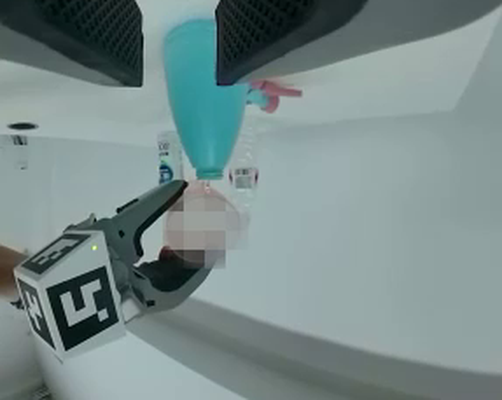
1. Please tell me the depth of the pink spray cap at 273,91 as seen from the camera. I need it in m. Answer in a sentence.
Seen from the camera, the pink spray cap at 273,91 lies at a depth of 0.361 m.
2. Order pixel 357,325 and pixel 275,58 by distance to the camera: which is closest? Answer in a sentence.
Weighing pixel 357,325 against pixel 275,58 for camera distance, the nearer is pixel 275,58.
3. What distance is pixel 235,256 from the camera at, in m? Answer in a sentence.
The estimated depth of pixel 235,256 from the camera is 0.802 m.
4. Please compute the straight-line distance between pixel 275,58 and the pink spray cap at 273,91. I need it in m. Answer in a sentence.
The distance of pixel 275,58 from the pink spray cap at 273,91 is about 0.287 m.
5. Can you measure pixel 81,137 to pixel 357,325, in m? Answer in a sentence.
From pixel 81,137 to pixel 357,325 it is 0.849 m.
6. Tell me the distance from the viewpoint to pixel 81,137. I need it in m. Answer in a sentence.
The z-distance from the camera to pixel 81,137 is 0.573 m.
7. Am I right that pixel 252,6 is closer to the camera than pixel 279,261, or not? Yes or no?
yes
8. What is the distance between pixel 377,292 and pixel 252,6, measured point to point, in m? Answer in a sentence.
The straight-line distance between pixel 377,292 and pixel 252,6 is 0.662 m.
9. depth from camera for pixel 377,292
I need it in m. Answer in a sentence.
Seen from the camera, pixel 377,292 lies at a depth of 0.607 m.
